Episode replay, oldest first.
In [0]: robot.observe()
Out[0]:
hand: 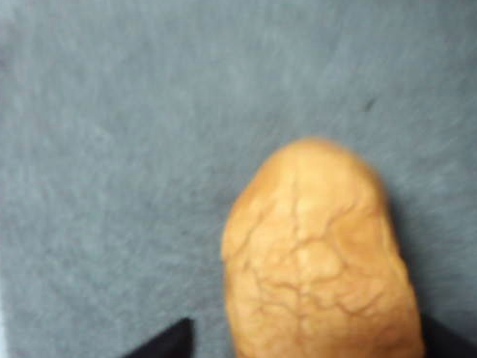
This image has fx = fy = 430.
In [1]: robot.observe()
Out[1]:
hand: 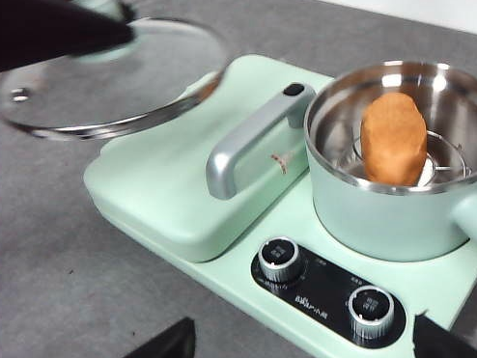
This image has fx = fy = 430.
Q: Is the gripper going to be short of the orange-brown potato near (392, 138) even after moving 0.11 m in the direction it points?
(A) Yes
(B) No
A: A
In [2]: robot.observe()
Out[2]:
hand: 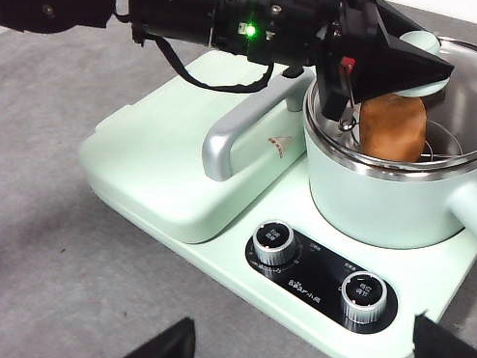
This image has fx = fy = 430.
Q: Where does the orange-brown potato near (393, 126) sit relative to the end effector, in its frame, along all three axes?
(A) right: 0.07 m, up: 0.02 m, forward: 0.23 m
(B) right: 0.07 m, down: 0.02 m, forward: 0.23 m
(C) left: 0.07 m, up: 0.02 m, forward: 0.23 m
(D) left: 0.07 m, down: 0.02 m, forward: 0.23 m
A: A
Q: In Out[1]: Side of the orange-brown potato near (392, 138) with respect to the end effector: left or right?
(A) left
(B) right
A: B
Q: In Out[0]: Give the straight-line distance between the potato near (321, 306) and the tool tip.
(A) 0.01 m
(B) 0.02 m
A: B
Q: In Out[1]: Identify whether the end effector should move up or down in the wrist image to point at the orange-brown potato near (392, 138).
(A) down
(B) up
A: B
